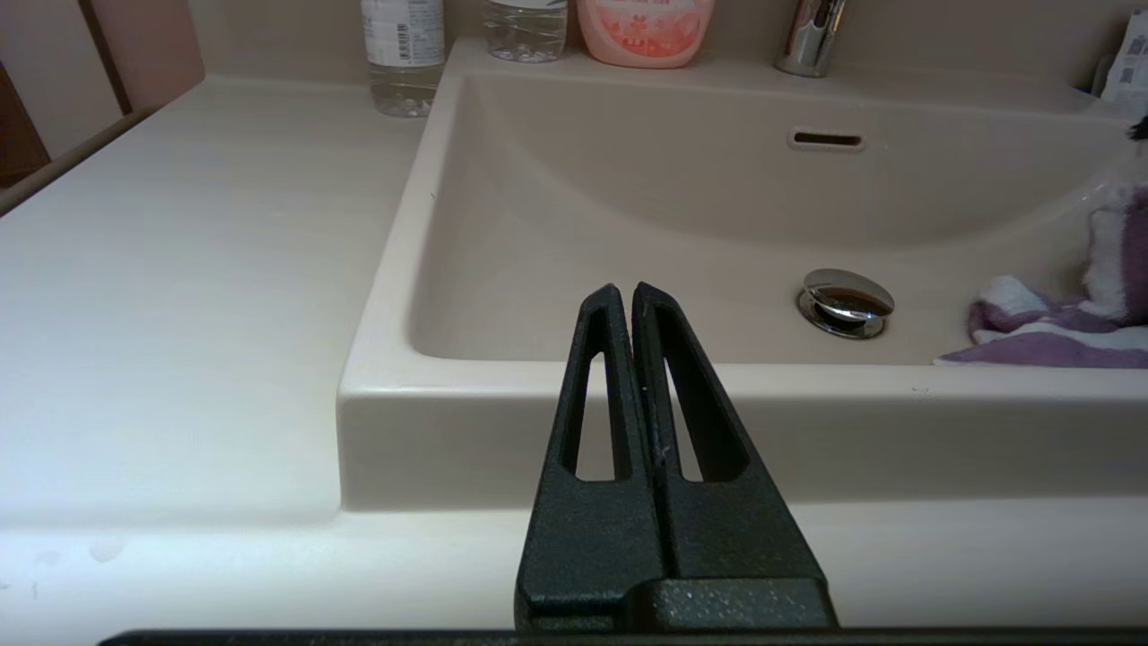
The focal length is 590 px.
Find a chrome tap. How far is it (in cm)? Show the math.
Location: (803, 61)
Endpoints: (790, 30), (834, 41)
Size in the image = √((834 − 790)² + (41 − 30)²) = 45 px
True size ≈ 3.8 cm
Distance = focal length × true size ÷ size in the image = 590 × 3.8 ÷ 45 = 49.8 cm
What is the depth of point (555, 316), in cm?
34.0
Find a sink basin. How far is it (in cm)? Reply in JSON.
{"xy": [711, 178], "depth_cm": 46.7}
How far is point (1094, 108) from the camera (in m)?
0.498
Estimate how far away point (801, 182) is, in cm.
47.4
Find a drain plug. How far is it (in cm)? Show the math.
Location: (847, 306)
Endpoints: (803, 286), (886, 321)
Size in the image = √((886 − 803)² + (321 − 286)²) = 90 px
True size ≈ 6.0 cm
Distance = focal length × true size ÷ size in the image = 590 × 6.0 ÷ 90 = 39.3 cm
